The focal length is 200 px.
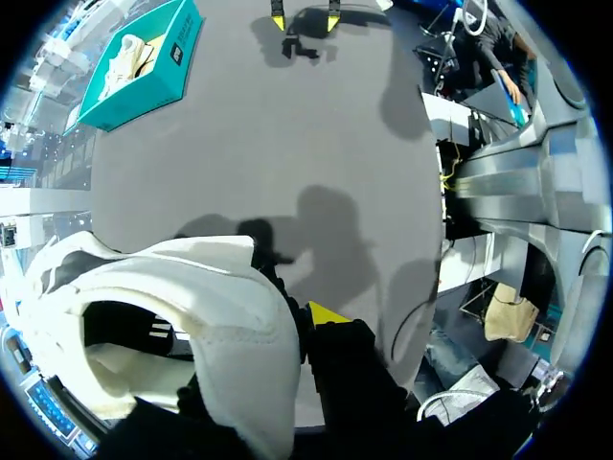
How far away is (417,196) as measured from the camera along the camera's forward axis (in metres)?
0.397

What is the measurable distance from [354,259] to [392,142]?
0.270 m

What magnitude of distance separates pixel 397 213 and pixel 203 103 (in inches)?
19.69

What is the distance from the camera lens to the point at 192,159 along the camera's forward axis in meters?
0.373

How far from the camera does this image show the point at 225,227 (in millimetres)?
389

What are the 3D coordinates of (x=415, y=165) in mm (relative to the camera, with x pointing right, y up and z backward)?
(263, 145, -391)

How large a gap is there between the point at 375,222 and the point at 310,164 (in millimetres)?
178

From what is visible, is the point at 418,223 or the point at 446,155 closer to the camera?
the point at 418,223

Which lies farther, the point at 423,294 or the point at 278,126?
the point at 423,294

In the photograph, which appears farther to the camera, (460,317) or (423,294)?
(460,317)

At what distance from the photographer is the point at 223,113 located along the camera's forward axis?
1.201 ft

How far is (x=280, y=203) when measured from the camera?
389mm

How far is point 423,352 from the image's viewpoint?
0.439 meters

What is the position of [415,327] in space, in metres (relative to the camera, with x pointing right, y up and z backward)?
(0.306, -0.259, -0.427)

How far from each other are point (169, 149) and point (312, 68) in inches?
14.98

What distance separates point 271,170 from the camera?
0.383 m

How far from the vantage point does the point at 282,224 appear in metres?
0.393
